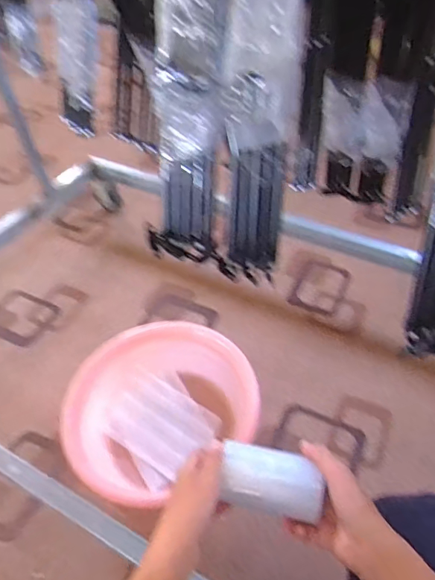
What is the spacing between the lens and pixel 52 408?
1.02 metres

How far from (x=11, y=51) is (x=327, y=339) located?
2.19m

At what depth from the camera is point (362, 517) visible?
39.0cm

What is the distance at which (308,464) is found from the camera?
0.44 metres

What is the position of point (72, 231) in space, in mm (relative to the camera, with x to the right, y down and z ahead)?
(-437, -181, 1391)

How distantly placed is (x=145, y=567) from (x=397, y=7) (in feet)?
1.93

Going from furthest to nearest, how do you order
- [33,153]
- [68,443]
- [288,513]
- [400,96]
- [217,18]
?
[33,153], [68,443], [400,96], [288,513], [217,18]

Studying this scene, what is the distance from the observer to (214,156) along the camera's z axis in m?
0.40

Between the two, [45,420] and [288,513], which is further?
[45,420]

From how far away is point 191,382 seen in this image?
983 millimetres

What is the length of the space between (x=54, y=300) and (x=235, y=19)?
105.2cm

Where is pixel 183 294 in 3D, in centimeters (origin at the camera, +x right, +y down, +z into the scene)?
(-8.6, 0.8, 119.5)

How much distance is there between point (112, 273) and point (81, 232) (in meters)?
0.20

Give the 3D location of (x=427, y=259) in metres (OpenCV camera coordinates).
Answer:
(0.156, -0.023, 0.322)

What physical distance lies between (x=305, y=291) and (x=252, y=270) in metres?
0.80

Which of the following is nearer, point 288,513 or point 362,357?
point 288,513

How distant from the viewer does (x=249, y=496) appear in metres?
0.44

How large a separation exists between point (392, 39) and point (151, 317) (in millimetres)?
869

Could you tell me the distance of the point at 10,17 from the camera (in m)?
2.19

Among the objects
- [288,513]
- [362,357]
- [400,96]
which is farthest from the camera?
[362,357]

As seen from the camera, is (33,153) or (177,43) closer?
(177,43)

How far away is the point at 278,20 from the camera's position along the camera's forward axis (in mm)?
328

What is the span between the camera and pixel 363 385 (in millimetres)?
989
